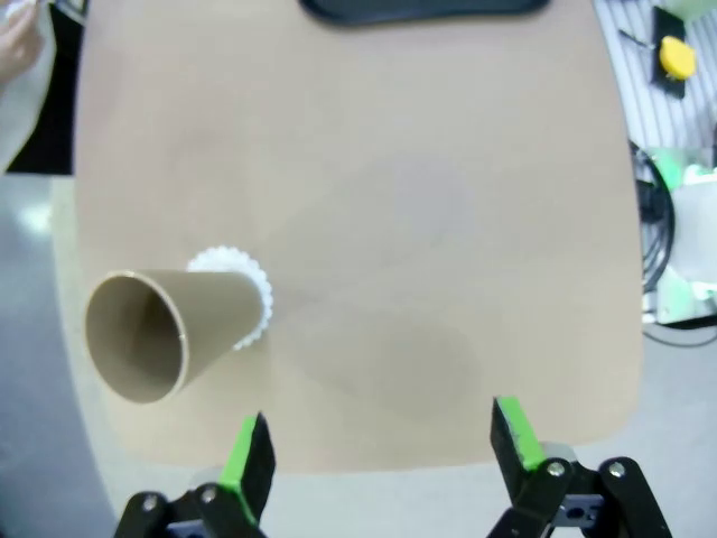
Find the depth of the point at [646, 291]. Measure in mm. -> 427 millimetres
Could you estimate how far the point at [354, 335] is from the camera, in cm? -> 36.7 centimetres
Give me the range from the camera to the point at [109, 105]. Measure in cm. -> 37.9 centimetres
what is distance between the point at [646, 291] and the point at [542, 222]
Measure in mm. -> 229 millimetres
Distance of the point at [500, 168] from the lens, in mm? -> 339 millimetres
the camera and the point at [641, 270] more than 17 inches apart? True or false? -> false
